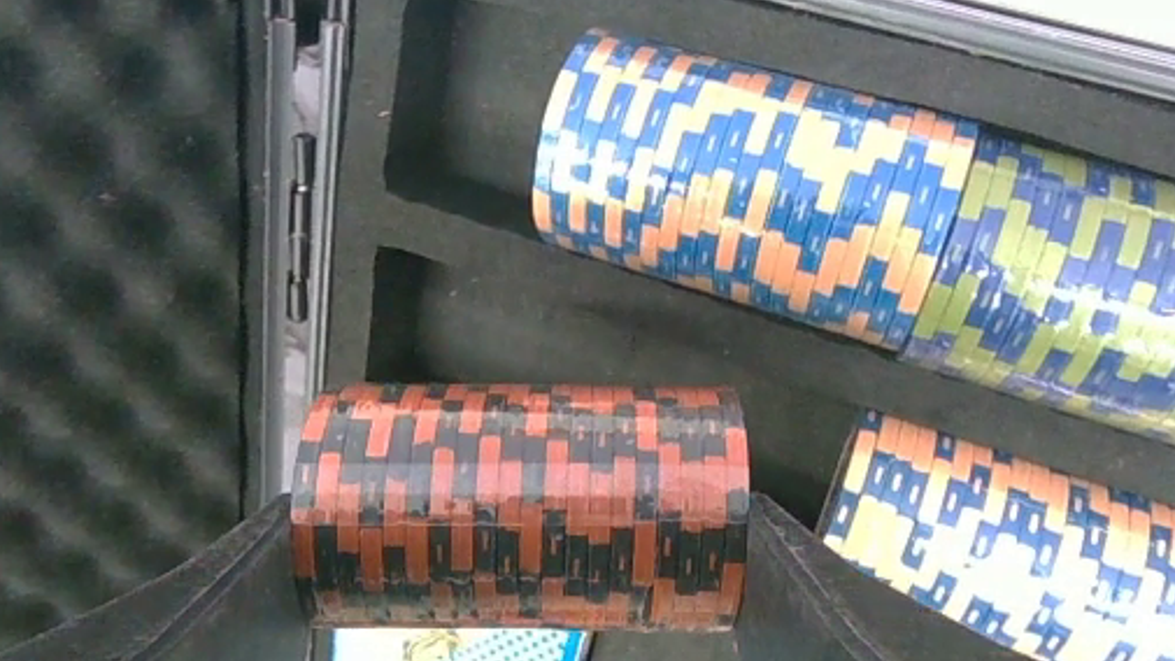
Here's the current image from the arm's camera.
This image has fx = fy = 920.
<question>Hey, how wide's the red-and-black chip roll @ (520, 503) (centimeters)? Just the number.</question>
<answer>3.7</answer>
